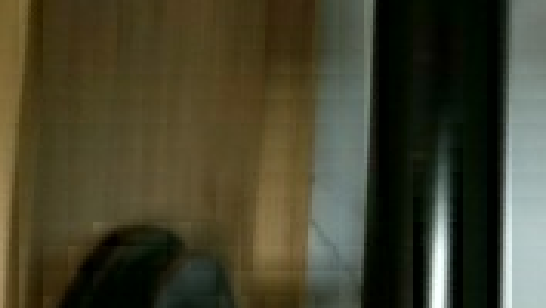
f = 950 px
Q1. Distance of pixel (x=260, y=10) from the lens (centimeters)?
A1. 20.1 cm

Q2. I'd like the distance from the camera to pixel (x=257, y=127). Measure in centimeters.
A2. 20.5 cm

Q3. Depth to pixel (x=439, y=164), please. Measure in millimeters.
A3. 135 mm

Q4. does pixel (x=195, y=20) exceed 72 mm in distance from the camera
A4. yes

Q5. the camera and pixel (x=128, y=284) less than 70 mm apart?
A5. no

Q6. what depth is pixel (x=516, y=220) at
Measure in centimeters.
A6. 22.0 cm

